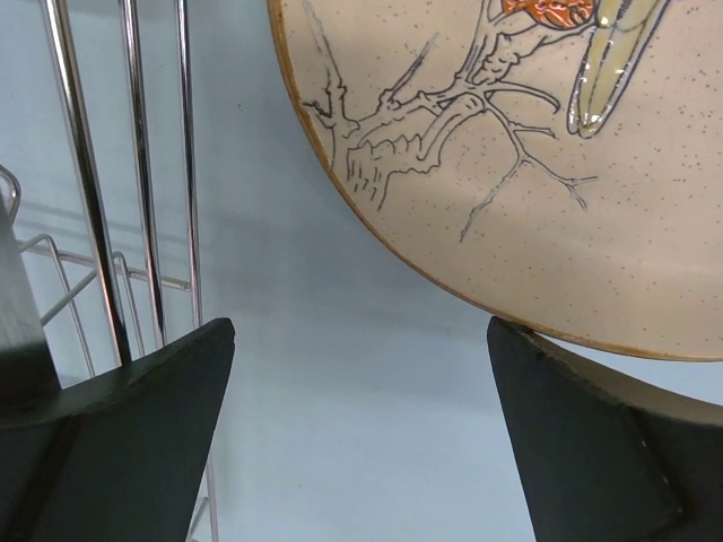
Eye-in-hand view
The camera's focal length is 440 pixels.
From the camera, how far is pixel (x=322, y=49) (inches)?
4.5 inches or so.
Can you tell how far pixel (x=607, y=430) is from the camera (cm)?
Around 7.6 centimeters.
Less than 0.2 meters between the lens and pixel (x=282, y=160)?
yes
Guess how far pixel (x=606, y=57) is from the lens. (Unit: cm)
Estimated at 10.7 centimeters.
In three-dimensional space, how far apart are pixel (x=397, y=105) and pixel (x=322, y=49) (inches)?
They're about 0.9 inches apart.
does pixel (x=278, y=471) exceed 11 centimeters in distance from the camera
yes
